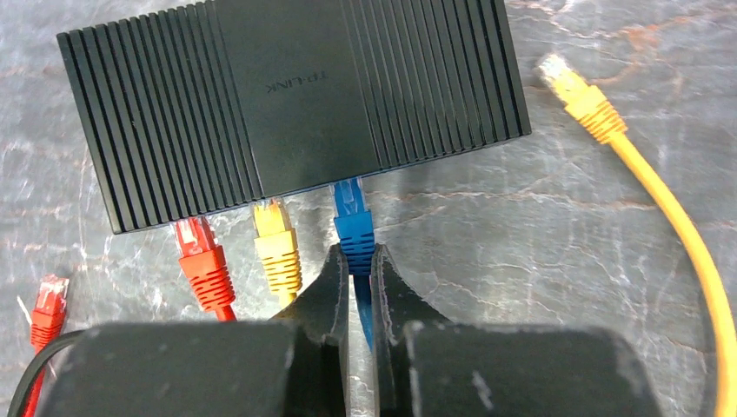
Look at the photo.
(1) what depth is the spot at (89, 55) at
Give it in mm. Return JSON.
Solution: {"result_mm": 118}
(2) Give me the direct distance from the spot at (391, 178) to the spot at (686, 211). Give it in mm. Return JSON.
Solution: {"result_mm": 124}
(3) Pick the farther one: the spot at (281, 33) or the spot at (306, 238). Return JSON.
Solution: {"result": "spot at (306, 238)"}
(4) In this picture, how far from the camera is the spot at (593, 320), in mm? Return JSON.
Solution: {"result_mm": 160}
(5) The spot at (391, 178) and the spot at (490, 68): which is further from the camera? Return JSON.
Solution: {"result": "spot at (391, 178)"}
(6) Please tell me the depth of the spot at (686, 211) as seen from the camera. Give it in mm. Return JSON.
Solution: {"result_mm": 153}
(7) What's the length of the vector from the spot at (490, 68) to the spot at (593, 320), in mm? Return JSON.
Solution: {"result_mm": 117}
